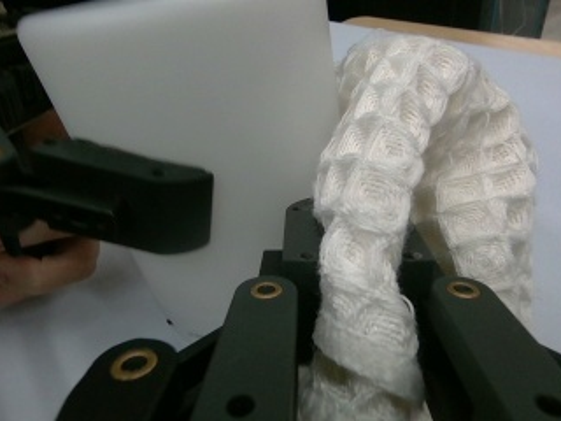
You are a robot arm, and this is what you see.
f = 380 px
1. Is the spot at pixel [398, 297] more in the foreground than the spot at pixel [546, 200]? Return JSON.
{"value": true}
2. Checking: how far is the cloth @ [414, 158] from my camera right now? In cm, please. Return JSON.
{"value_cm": 7.7}
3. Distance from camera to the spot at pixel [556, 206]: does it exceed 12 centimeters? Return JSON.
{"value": true}
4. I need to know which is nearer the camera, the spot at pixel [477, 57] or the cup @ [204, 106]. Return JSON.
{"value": "cup @ [204, 106]"}
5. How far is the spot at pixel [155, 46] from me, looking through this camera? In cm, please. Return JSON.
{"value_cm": 9.0}
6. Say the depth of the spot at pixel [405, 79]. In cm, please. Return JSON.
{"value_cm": 8.4}
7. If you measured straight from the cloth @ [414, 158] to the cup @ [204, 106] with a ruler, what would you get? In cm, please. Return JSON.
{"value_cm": 5.5}
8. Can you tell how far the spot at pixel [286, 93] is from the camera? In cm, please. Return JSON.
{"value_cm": 10.6}
